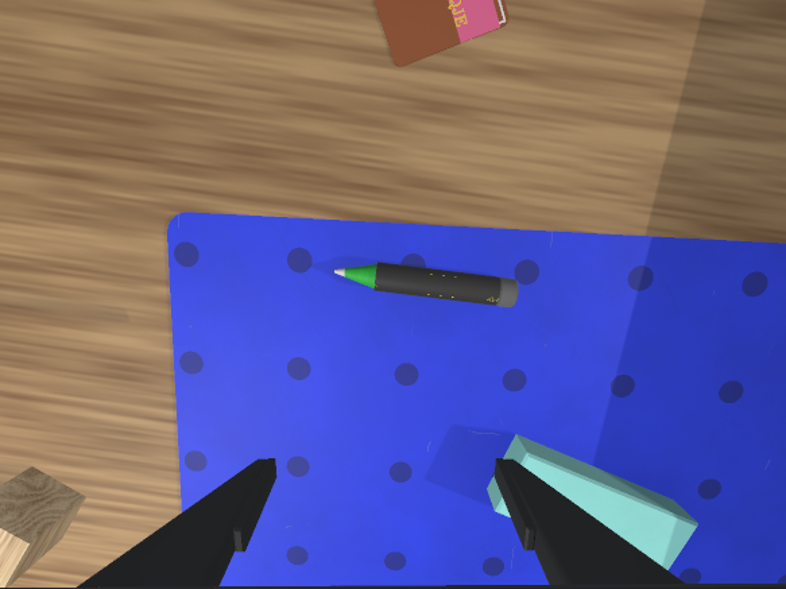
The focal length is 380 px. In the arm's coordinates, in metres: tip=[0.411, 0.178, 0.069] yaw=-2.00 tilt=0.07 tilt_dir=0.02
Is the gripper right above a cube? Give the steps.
Cube: pixel (15, 526)
Where the gripper would land: (391, 365)
Gap right in the image ≈ -0.181 m
Gap up in the image ≈ -0.074 m
Image right, in the arm's axes = (cos(yaw), sin(yaw)) = (cos(-2.00), sin(-2.00)) = (-0.416, -0.909)
Image up, in the arm's axes = (-sin(yaw), cos(yaw)) = (0.909, -0.416)
Move = gap right × image right + gap up × image up = -0.181 × (-0.416, -0.909) + (-0.074) × (0.909, -0.416) = (0.008, 0.195) m
Goal = tip + move = (0.411, 0.178) + (0.008, 0.195) = (0.419, 0.373) m
Distance to move = √(0.008² + 0.195²) = 0.195 m
Lined up (within 0.02 m)? 0.195 ≥ 0.02, so no
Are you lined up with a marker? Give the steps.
Marker: pixel (436, 283)
Where the gripper would land: (391, 365)
Gap right in the image ≈ 0.020 m
Gap up in the image ≈ 0.044 m
Image right, in the arm's axes = (cos(yaw), sin(yaw)) = (cos(-2.00), sin(-2.00)) = (-0.416, -0.909)
Image up, in the arm's axes = (-sin(yaw), cos(yaw)) = (0.909, -0.416)
Move = gap right × image right + gap up × image up = 0.020 × (-0.416, -0.909) + 0.044 × (0.909, -0.416) = (0.032, -0.036) m
Goal = tip + move = (0.411, 0.178) + (0.032, -0.036) = (0.443, 0.142) m
Distance to move = √(0.032² + (-0.036)²) = 0.048 m
Lined up (within 0.02 m)? 0.048 ≥ 0.02, so no
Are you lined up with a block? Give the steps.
Block: pixel (606, 500)
Where the gripper would land: (391, 365)
Gap right in the image ≈ 0.106 m
Gap up in the image ≈ -0.061 m
Image right, in the arm's axes = (cos(yaw), sin(yaw)) = (cos(-2.00), sin(-2.00)) = (-0.416, -0.909)
Image up, in the arm's axes = (-sin(yaw), cos(yaw)) = (0.909, -0.416)
Move = gap right × image right + gap up × image up = 0.106 × (-0.416, -0.909) + (-0.061) × (0.909, -0.416) = (-0.100, -0.071) m
Goal = tip + move = (0.411, 0.178) + (-0.100, -0.071) = (0.311, 0.107) m
Distance to move = √((-0.100)² + (-0.071)²) = 0.123 m
Lined up (within 0.02 m)? 0.123 ≥ 0.02, so no
